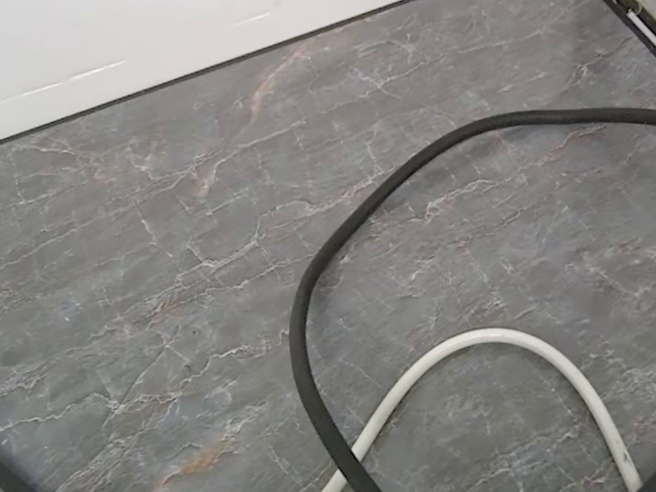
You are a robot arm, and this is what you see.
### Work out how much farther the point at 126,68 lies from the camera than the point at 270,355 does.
About 20.1 cm.

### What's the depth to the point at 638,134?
About 31.3 cm.

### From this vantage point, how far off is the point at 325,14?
About 49.1 cm.

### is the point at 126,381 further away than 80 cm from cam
No.

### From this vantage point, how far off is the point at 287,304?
About 31.3 cm.

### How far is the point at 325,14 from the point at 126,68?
About 14.8 cm.

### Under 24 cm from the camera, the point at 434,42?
No.

